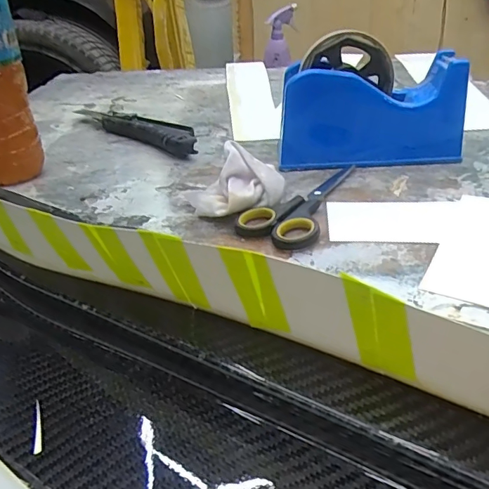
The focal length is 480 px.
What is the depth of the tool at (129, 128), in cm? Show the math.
Edges: (75, 112), (196, 142)
True span across the line of sight ~ 13.7 cm
Apparent span = sqrt((196 - 75)**2 + (142 - 112)**2) = 125 px
Distance = focal length * true span / apparent span = 480 * 13.7 / 125 = 52.6 cm
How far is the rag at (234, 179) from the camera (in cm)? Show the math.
Edges: (250, 153), (198, 216)
True span across the line of sight ~ 6.3 cm
Apparent span = sqrt((250 - 198)**2 + (216 - 153)**2) = 82 px
Distance = focal length * true span / apparent span = 480 * 6.3 / 82 = 36.9 cm
